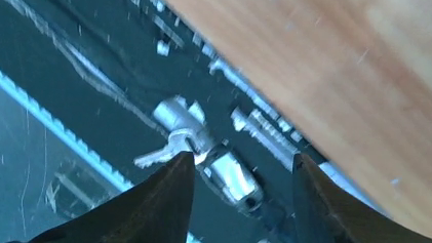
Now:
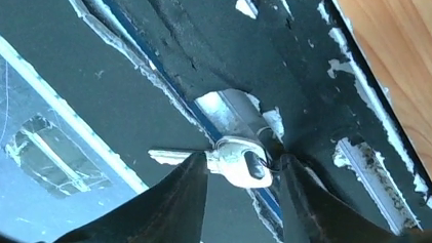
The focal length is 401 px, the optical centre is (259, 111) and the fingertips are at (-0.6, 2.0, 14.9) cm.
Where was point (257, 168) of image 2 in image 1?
[196, 148]
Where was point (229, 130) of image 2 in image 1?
[174, 127]
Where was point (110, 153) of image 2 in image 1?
[112, 172]
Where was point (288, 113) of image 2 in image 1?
[202, 102]
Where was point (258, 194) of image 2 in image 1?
[215, 174]
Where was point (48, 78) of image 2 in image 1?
[71, 127]
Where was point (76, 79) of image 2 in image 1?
[86, 121]
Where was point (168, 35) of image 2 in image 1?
[130, 77]
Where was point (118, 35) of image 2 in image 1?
[103, 84]
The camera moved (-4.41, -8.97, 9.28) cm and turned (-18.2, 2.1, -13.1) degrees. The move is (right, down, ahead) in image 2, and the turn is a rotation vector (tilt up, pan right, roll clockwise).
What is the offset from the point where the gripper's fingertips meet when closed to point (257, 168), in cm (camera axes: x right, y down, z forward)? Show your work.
In image 1: (196, 148)
Lens distortion: small
With the camera's turn undone = (196, 148) rotated by (18.2, -2.1, 13.1) degrees = (187, 2)
Parallax in y = 2 - 168 = -166 px
Pixels from centre = 2 - 111 = -109 px
Depth = (focal length * move down - pixels from centre * move ahead) / parallax = (401 * (-8.97) - (-109) * 9.28) / (-166) = (-3596.97 - (-1011.52)) / (-166) = -2585.45 / (-166) = 15.6 cm
Right of the camera = (x - centre x) * depth / focal length = (257 - 259) * 15.6 / 401 = -0.1 cm
Down from the camera = (y - centre y) * depth / focal length = (168 - 111) * 15.6 / 401 = 2.2 cm
From the fingertips = (right, down, depth) - fingertips = (-0.1, 2.2, 15.6) - (-0.6, 2.0, 14.9) = (0.5, 0.2, 0.7) cm
Between the fingers? yes
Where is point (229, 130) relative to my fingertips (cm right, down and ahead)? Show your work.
In image 1: (174, 127)
Lens distortion: small
With the camera's turn undone = (174, 127) rotated by (18.2, -2.1, 13.1) degrees = (168, -26)
Parallax in y = -26 - 130 = -156 px
Pixels from centre = -26 - 111 = -137 px
Depth = (focal length * move down - pixels from centre * move ahead) / parallax = (401 * (-8.97) - (-137) * 9.28) / (-156) = (-3596.97 - (-1271.36)) / (-156) = -2325.61 / (-156) = 14.9 cm
Right of the camera = (x - centre x) * depth / focal length = (229 - 259) * 14.9 / 401 = -1.1 cm
Down from the camera = (y - centre y) * depth / focal length = (130 - 111) * 14.9 / 401 = 0.7 cm
From the fingertips = (right, down, depth) - fingertips = (-1.1, 0.7, 14.9) - (-0.6, 2.0, 14.9) = (-0.5, -1.3, 0.0) cm
Between the fingers? maybe
